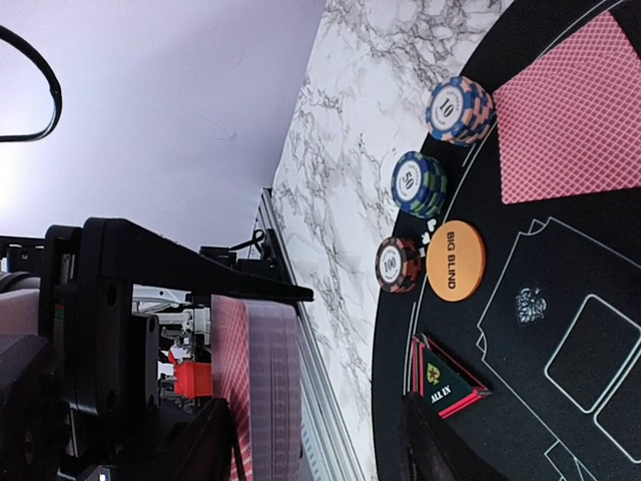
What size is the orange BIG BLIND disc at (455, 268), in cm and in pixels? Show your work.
True size ≈ 4.9 cm
Opposite edges: (455, 220), (455, 302)
Size in pixels = 302 - 220 = 82 px
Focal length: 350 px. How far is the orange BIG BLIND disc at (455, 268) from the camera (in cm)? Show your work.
Distance = focal length × true size / size in pixels = 350 × 4.9 / 82 = 20.9 cm
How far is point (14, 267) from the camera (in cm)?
31.4
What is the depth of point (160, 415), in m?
0.143
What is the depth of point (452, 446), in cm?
6.3
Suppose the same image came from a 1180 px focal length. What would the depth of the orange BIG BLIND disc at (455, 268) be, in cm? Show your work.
Distance = focal length × true size / size in pixels = 1180 × 4.9 / 82 = 70.5 cm
